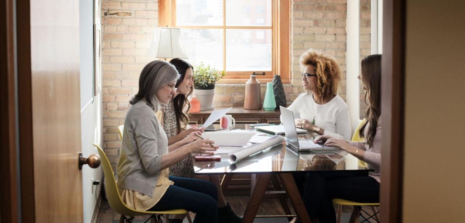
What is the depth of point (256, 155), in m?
2.613
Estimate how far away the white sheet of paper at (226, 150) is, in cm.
280.9
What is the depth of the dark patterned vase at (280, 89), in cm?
469.5
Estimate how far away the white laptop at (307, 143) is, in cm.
282.2
